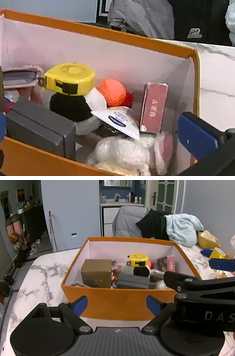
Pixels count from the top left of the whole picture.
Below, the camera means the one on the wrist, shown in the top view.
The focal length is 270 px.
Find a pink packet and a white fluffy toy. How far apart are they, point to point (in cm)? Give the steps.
Pink packet: pixel (154, 107), depth: about 29.1 cm
White fluffy toy: pixel (129, 153), depth: about 24.0 cm
Offset across the image: about 4.8 cm
Depth offset = 29.1 - 24.0 = 5.1 cm
Straight-line distance = sqrt(offset across the image^2 + depth offset^2) = sqrt(4.8^2 + 5.1^2) = 7.0 cm
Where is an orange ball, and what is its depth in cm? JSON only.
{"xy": [111, 90], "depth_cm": 36.6}
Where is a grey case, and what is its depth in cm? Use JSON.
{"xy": [41, 129], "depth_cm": 26.4}
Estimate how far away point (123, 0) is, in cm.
94.2
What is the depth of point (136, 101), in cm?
39.1
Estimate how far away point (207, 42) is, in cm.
74.4
